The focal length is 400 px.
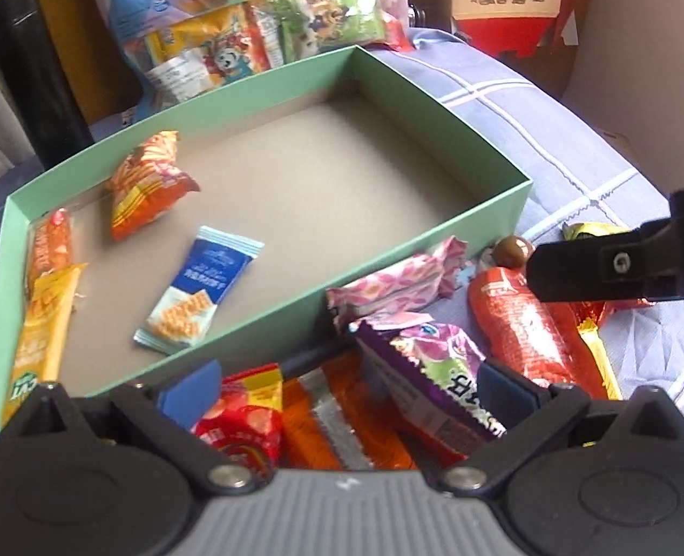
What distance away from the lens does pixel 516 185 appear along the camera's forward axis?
23.6cm

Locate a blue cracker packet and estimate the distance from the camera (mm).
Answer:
(200, 290), 254 mm

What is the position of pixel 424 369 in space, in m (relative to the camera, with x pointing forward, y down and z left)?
(0.165, 0.039, -0.035)

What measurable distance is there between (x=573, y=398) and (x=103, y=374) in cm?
27.3

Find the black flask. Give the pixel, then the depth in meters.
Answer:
[32,79], 0.251 meters

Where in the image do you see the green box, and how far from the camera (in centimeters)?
(461, 219), 22.4 centimeters

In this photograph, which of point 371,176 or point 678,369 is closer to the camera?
point 678,369

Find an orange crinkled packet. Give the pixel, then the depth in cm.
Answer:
[148,184], 27.6 cm

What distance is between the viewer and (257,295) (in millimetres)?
267

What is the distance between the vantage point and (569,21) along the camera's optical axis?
32.48 inches

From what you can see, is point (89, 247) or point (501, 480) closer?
point (501, 480)

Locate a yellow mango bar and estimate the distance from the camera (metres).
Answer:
(41, 326), 0.209 metres

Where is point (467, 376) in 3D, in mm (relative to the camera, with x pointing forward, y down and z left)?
(167, 44, -55)

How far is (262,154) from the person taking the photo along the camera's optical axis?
0.35 meters

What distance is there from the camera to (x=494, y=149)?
0.26 meters

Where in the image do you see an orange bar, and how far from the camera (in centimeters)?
(49, 247), 26.8 centimeters

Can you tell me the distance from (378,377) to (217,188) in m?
0.22

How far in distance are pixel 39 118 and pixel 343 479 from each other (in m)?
0.41

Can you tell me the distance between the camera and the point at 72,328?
260mm

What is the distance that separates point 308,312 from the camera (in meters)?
0.21

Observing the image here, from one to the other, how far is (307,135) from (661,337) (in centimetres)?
34.9

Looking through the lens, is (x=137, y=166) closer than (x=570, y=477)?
No

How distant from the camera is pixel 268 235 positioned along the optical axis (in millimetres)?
296
